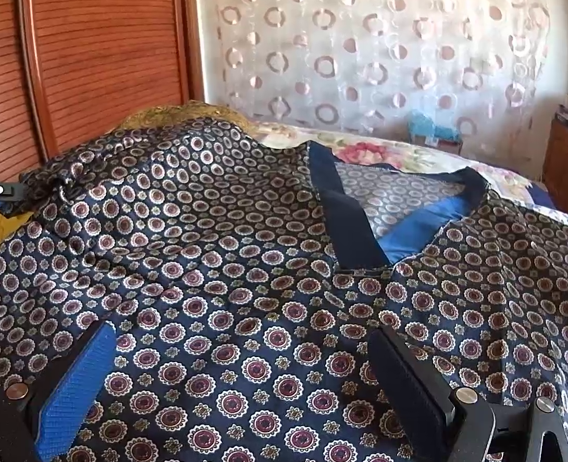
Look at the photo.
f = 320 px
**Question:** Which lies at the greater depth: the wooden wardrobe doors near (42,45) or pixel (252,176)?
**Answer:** wooden wardrobe doors near (42,45)

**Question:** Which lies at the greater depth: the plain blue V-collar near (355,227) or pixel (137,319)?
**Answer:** plain blue V-collar near (355,227)

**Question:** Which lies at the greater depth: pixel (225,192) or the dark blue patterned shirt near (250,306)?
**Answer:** pixel (225,192)

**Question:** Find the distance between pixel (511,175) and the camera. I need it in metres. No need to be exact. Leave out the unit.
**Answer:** 1.16

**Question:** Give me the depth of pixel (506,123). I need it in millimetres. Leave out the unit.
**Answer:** 1604

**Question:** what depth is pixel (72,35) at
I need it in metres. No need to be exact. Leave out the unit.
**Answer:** 0.64

